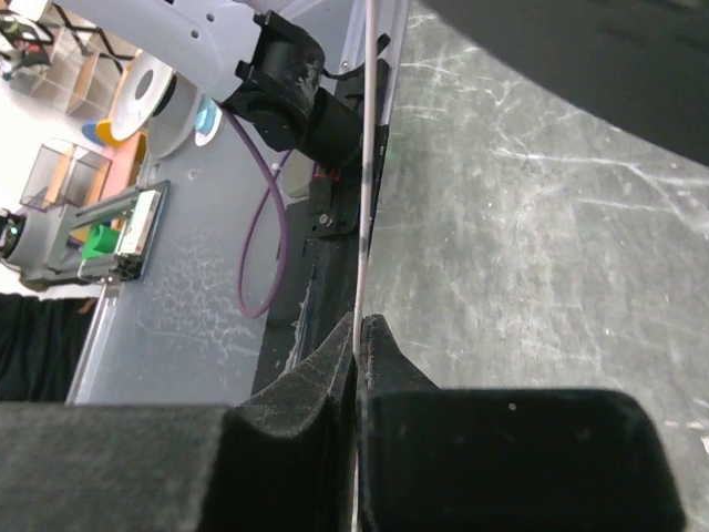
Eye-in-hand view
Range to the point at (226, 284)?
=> 575mm
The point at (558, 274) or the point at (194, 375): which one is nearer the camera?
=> the point at (558, 274)
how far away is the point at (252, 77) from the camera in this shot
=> 373mm
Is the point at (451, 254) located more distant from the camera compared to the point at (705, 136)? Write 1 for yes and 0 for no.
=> 1
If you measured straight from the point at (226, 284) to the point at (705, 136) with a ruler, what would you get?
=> 480mm
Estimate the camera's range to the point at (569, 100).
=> 353mm
